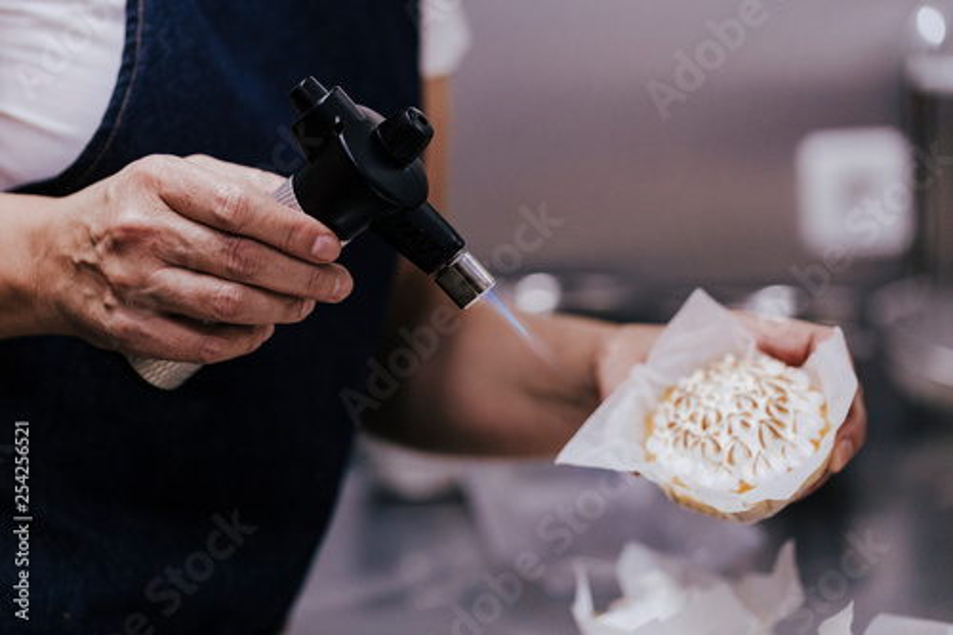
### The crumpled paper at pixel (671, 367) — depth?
about 62.5 cm

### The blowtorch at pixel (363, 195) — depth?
about 47.2 cm

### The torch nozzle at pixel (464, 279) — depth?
about 51.3 cm

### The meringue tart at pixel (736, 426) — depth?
about 56.5 cm

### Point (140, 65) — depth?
about 56.4 cm

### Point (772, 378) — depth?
about 58.6 cm

